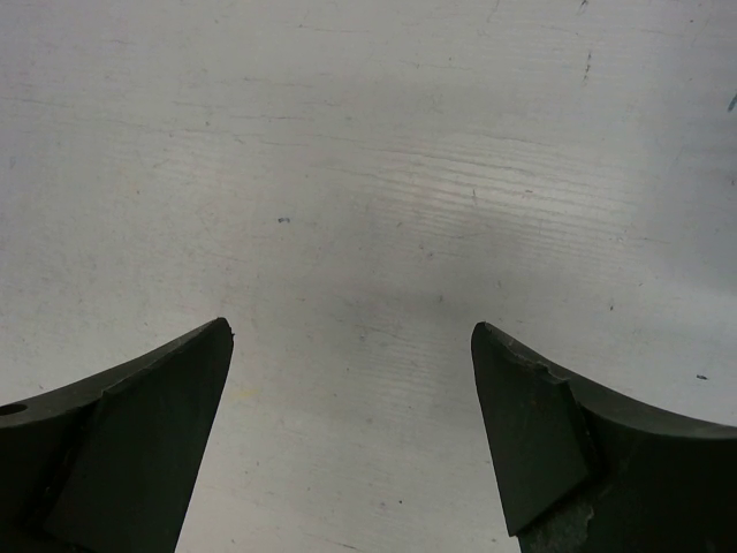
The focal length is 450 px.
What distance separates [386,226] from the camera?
23.8cm

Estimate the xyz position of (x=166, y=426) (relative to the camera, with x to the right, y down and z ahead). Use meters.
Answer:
(-0.047, 0.033, 0.104)

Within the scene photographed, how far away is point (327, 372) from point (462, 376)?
7.5 cm

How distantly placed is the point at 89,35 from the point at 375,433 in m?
0.29

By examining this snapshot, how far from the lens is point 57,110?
0.917ft

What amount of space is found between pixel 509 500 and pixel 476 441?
5.24 inches

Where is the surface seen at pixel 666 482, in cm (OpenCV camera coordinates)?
(3.6, 2.4, 5.4)

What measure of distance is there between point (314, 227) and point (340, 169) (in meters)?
0.03

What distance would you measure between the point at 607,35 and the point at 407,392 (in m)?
0.20

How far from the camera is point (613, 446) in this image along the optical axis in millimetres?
65

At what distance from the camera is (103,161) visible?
0.28m

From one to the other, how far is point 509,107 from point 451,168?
0.128ft

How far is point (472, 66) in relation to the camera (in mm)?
219

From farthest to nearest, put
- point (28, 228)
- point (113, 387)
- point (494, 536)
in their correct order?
point (28, 228) → point (494, 536) → point (113, 387)

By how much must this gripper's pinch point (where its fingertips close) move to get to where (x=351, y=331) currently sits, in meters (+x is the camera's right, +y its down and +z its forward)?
(-0.003, 0.010, 0.100)

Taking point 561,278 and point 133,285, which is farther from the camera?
point 133,285

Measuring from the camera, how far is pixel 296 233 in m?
0.25

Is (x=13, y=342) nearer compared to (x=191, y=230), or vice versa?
(x=191, y=230)

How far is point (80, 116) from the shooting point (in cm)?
27.6

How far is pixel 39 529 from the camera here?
6.8 cm

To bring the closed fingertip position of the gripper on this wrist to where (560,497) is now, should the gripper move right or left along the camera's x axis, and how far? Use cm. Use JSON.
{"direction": "right", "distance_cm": 4.2}

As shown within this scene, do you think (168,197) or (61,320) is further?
(61,320)

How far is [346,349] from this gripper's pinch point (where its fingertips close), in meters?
0.10

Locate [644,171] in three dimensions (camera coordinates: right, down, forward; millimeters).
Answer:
(127, -52, 206)

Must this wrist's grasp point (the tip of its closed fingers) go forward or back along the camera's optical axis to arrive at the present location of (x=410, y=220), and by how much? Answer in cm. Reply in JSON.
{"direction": "forward", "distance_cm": 8.5}

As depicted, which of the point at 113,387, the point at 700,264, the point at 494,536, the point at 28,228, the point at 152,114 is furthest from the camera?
the point at 28,228

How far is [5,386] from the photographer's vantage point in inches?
12.51
